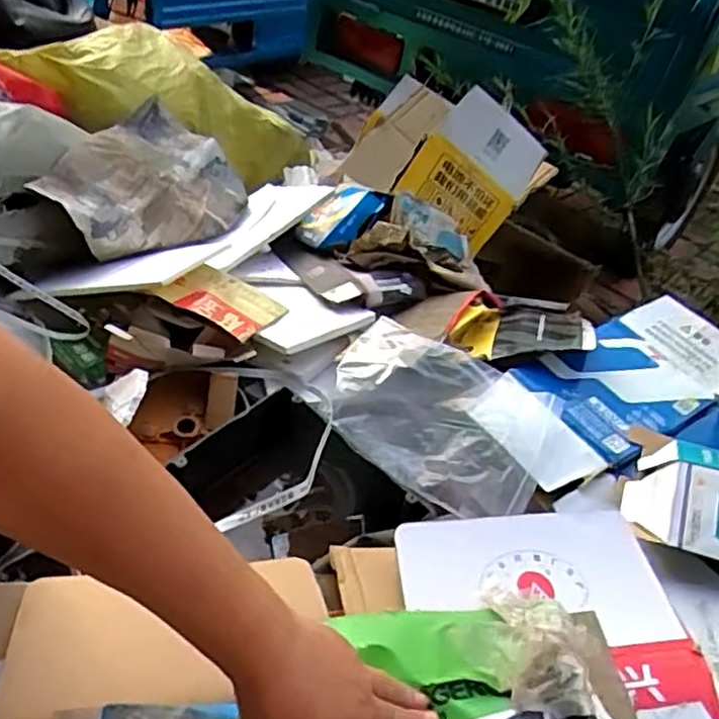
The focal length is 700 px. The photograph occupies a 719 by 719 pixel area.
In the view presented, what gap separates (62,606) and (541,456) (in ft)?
1.778

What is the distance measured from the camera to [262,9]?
2495 mm

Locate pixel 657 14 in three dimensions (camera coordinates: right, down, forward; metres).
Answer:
(0.509, -0.589, 1.191)

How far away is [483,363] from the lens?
0.919m

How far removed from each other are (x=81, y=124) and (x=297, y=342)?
56.4cm

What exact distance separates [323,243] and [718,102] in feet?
3.236

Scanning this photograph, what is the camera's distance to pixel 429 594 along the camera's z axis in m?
0.644

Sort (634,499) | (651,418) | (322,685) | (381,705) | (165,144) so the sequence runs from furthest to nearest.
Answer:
(165,144) > (651,418) > (634,499) > (381,705) > (322,685)

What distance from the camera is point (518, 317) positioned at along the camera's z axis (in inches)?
41.60

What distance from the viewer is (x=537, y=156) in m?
1.257

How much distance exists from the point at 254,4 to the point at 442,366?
2.008m

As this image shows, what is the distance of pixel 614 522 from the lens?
0.703 metres

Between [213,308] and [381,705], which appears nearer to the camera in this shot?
[381,705]

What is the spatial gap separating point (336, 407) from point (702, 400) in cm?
46.9

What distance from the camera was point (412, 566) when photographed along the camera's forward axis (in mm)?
654

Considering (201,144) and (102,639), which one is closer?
(102,639)

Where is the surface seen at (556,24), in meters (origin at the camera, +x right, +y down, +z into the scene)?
(0.342, -0.580, 1.204)

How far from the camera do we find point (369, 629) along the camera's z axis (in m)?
0.566

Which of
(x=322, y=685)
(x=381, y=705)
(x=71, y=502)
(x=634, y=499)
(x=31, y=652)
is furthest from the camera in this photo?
(x=634, y=499)

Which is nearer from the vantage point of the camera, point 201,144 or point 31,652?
point 31,652

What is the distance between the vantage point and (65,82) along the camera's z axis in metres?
1.222

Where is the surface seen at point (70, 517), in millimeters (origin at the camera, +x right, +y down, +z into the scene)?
(-141, 77, 336)

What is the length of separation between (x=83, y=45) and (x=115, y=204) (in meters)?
0.434
